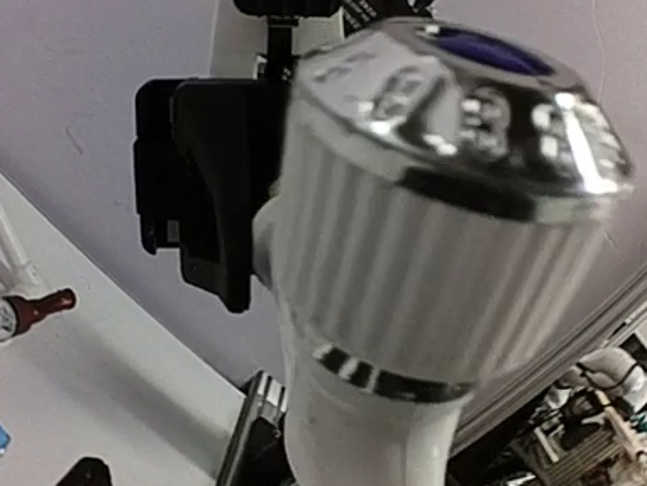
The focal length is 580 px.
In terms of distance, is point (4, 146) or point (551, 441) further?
point (551, 441)

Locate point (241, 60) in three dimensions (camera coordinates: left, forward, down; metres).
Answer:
(0.028, 0.195, -0.064)

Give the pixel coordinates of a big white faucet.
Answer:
(371, 471)

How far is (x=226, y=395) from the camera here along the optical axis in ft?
2.72

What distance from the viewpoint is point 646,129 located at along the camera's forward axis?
70.0 cm

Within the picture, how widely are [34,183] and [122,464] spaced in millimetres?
456

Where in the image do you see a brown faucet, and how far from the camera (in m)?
(41, 305), 0.487 m

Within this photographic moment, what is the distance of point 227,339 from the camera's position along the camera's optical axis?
868mm

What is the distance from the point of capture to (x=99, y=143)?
771 mm

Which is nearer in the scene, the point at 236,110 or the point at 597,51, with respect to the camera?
the point at 236,110

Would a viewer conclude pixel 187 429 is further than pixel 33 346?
Yes

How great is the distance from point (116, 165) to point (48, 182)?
121mm

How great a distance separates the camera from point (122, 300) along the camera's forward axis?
31.41 inches

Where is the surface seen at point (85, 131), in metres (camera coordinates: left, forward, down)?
(0.341, 0.767, -0.158)

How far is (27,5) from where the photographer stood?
708 millimetres

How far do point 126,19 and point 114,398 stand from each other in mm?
499

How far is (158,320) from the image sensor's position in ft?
2.84

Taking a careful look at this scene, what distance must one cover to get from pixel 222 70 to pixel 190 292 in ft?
2.23

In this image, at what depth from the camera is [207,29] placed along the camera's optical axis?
2.312 feet
